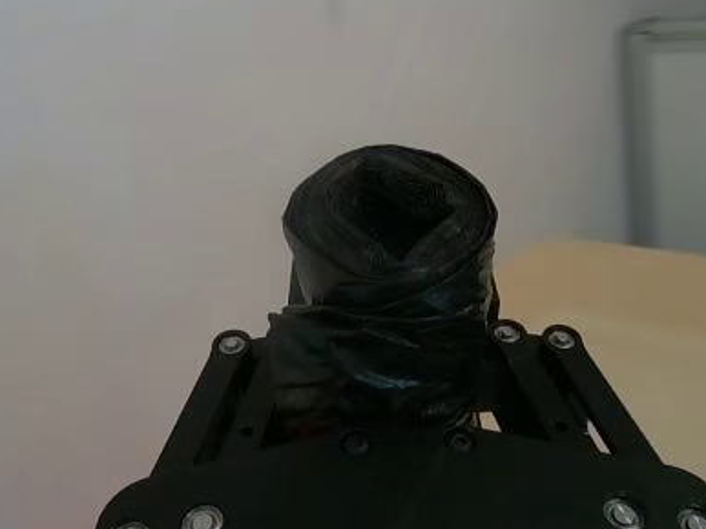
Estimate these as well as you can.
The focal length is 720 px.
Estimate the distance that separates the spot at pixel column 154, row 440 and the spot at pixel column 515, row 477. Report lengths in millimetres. I'd say 397 millimetres.
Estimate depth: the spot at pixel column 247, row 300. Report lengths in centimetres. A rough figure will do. I'd say 49 centimetres.
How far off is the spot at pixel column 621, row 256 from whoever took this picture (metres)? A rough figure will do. Estimated at 0.60 metres.
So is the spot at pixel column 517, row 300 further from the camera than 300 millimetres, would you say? yes
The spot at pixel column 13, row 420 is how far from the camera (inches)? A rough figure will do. 16 inches or so.
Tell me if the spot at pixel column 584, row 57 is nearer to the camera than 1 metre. yes
